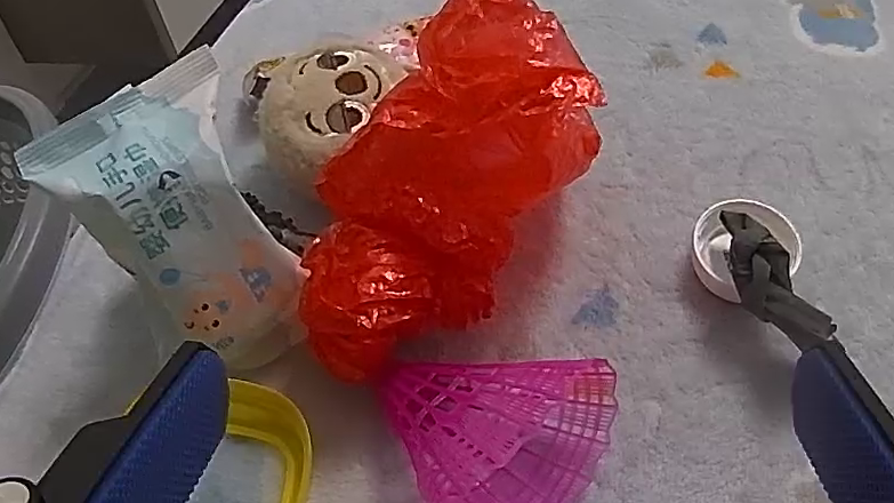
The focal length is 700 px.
Question: Looking at the picture, what's the actual width of the red bag (metres)?
Answer: 0.059

Question: Report the longest visible dimension of the red bag. (in metres)
Answer: 0.123

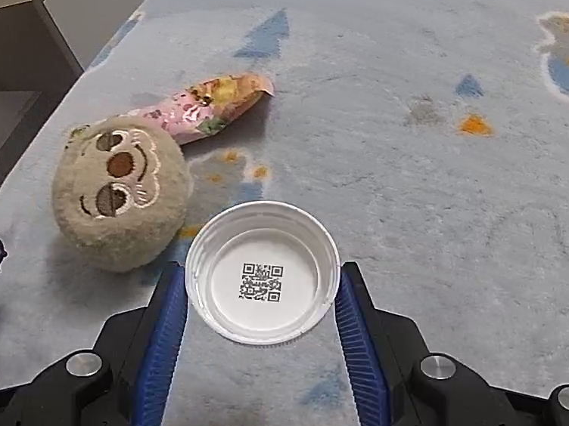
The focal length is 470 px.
Question: Looking at the picture, what's the actual width of the plush toy at x=120, y=189 (metres)?
Answer: 0.064

